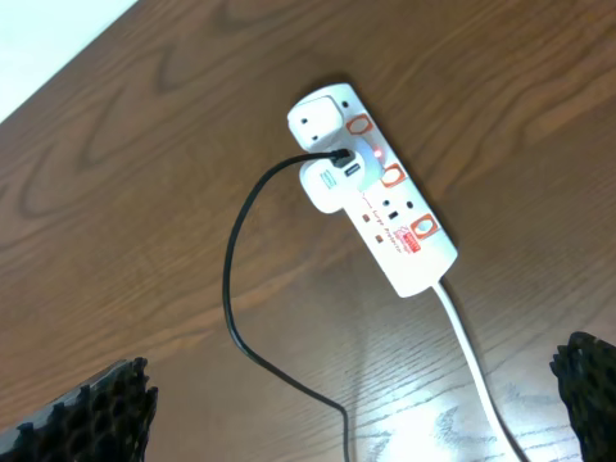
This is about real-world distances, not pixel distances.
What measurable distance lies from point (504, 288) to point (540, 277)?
0.105ft

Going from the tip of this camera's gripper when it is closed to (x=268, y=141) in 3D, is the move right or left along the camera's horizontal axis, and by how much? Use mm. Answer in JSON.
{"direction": "left", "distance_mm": 46}

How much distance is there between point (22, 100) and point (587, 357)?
619mm

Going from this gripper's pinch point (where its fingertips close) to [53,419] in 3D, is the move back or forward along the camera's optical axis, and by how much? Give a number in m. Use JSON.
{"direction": "back", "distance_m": 0.023}

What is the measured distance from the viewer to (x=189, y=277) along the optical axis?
1.528ft

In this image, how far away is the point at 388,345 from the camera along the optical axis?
0.405 metres

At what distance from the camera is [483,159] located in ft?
1.206

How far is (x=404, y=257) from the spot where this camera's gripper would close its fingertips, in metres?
0.286

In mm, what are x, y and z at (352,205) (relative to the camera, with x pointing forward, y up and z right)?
(380, 23, 41)

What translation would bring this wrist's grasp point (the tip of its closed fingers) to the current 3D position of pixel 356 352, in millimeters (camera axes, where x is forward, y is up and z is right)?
(320, -87, 42)

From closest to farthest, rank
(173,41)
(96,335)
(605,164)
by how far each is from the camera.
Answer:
(605,164), (173,41), (96,335)

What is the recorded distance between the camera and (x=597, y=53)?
0.333m

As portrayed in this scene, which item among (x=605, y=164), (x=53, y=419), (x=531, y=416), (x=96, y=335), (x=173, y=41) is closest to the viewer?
(x=53, y=419)

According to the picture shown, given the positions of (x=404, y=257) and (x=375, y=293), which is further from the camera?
(x=375, y=293)

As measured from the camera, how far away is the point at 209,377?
1.533 feet

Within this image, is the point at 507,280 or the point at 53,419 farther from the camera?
the point at 507,280

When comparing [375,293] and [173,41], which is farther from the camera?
[173,41]

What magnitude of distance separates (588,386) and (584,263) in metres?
0.327

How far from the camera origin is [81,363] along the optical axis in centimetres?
51.9

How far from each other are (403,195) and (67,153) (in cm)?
39.4

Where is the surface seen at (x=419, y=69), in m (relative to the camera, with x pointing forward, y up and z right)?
(0.379, 0.150, 0.103)

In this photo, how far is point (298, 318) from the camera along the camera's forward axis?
43.1 cm

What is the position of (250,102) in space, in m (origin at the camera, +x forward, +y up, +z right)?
(0.430, 0.132, -0.058)

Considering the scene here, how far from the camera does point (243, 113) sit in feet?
1.422

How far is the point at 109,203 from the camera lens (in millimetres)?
490

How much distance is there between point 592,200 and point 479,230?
0.320ft

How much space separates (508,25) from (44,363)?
63.8 cm
